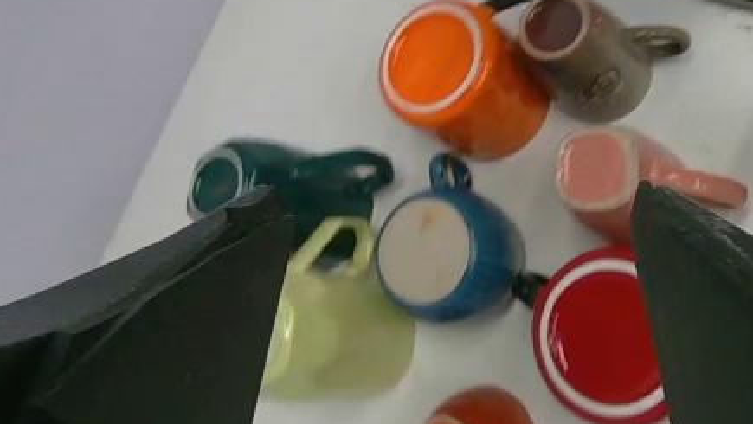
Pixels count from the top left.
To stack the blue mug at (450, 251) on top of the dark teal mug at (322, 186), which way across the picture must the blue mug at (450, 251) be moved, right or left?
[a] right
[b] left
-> b
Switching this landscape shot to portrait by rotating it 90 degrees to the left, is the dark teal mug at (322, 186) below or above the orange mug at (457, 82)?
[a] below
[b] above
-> a
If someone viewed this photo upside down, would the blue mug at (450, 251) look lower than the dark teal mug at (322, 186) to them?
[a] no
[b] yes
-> a
